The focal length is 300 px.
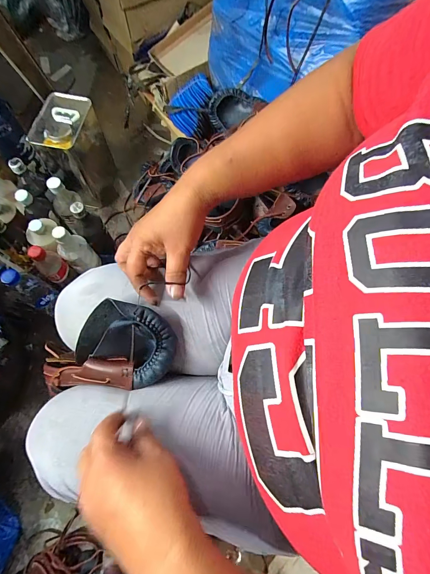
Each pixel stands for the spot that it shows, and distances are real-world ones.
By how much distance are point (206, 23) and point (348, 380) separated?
3.367 feet

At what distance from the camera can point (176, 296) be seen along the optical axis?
321 mm

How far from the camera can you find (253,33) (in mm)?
553

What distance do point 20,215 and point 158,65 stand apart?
1.784 ft

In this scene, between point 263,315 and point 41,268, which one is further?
point 41,268

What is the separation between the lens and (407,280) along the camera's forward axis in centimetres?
13.8

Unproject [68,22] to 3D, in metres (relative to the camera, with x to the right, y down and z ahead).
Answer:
(-0.515, -0.928, 1.062)

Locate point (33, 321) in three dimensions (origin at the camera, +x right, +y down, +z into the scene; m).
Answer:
(-0.460, 0.089, 0.761)

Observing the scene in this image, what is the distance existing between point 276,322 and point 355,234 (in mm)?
86

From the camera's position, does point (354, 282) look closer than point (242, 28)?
Yes

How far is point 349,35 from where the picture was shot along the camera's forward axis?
0.445 meters

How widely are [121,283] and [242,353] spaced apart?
192 millimetres

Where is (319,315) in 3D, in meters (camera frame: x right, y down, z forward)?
(0.059, 0.016, 0.168)

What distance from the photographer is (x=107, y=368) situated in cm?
36.0

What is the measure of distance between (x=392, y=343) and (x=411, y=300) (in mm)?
21

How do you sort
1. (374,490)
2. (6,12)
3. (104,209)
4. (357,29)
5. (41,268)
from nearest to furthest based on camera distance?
(374,490), (357,29), (41,268), (104,209), (6,12)

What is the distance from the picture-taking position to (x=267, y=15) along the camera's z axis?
50.4cm

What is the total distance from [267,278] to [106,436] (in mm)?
194

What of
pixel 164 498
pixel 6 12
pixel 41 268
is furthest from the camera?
pixel 6 12

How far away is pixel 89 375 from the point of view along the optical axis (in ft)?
1.203

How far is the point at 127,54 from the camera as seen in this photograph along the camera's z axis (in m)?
0.862

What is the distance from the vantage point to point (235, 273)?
35.6 cm

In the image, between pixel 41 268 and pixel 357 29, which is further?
pixel 41 268
